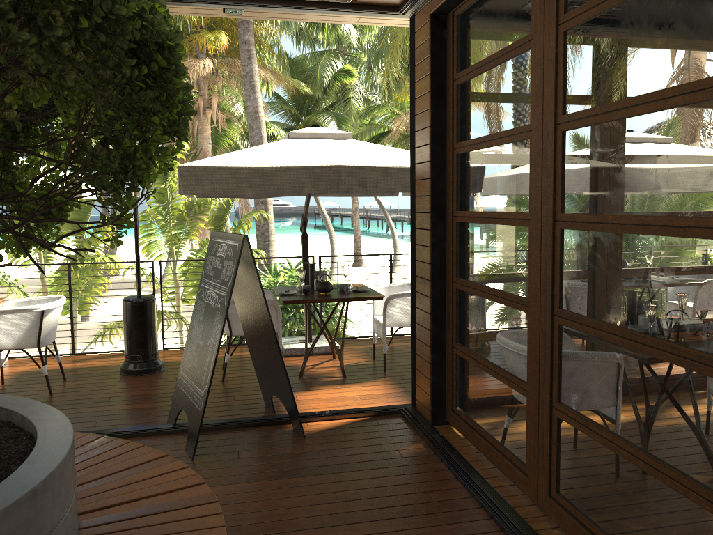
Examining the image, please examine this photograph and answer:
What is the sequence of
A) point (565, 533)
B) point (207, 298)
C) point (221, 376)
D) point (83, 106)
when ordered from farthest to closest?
1. point (221, 376)
2. point (207, 298)
3. point (565, 533)
4. point (83, 106)

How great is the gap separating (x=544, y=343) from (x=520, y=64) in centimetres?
145

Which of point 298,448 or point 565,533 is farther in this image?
point 298,448

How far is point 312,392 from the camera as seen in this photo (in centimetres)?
520

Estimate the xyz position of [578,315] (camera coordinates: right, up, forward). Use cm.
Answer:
(99, -27, 276)

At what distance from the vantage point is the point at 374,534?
116 inches

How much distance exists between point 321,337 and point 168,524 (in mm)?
4901

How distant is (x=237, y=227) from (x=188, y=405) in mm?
7731

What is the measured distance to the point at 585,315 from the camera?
2.72m

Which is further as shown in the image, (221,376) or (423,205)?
(221,376)

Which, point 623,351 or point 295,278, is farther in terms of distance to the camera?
point 295,278

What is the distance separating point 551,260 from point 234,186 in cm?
250

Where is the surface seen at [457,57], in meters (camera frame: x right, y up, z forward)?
(0.67, 1.30, 4.06)

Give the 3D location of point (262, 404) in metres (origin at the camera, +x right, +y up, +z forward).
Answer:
(-0.75, -1.18, 4.91)

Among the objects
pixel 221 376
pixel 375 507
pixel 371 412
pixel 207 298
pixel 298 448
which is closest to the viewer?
pixel 375 507

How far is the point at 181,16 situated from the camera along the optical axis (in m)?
14.1

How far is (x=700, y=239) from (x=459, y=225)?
211cm

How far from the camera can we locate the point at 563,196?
2.86m

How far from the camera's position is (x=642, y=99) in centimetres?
230

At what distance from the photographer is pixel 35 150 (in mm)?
2722

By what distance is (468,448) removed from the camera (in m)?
3.99

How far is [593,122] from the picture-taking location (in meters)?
2.60

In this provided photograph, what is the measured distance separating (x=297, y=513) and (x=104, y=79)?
255cm
